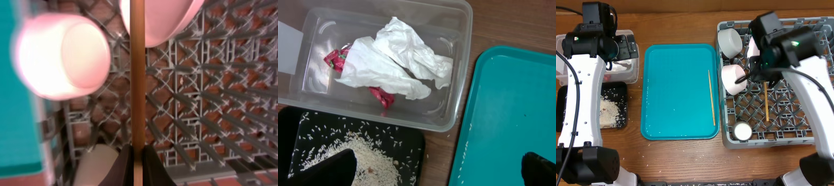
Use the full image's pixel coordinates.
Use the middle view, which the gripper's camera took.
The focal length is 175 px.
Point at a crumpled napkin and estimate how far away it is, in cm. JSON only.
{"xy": [391, 61], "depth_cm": 30.9}
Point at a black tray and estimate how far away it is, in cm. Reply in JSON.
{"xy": [300, 129], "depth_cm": 34.0}
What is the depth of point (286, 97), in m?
0.313
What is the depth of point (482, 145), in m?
0.325
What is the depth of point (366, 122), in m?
0.336
